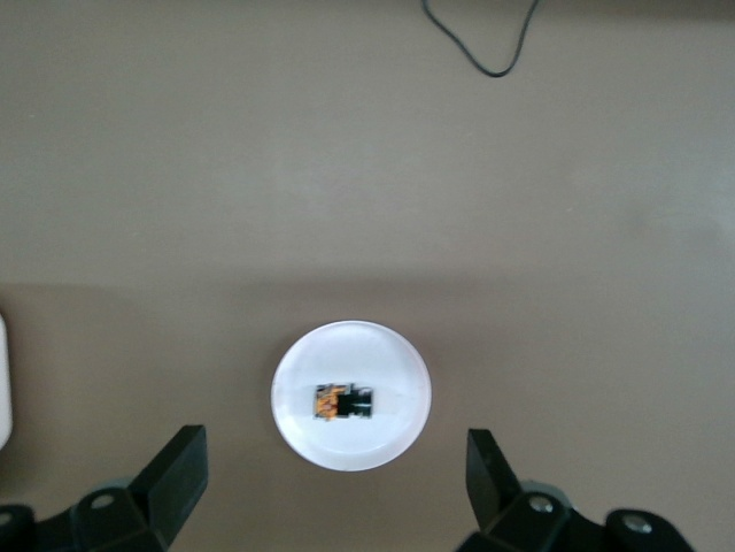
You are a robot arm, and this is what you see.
3D distance between the switch near (343, 400) and the spot at (526, 466): 10.1 inches
measured distance the spot at (427, 86) to the spot at (57, 438): 23.7 inches
camera-to-spot at (699, 113) distance: 20.7 inches
camera-to-spot at (57, 438) distance: 20.8 inches
how much farther the spot at (427, 86) is than the spot at (103, 530): 16.1 inches
depth to the switch near (343, 400): 20.2 inches
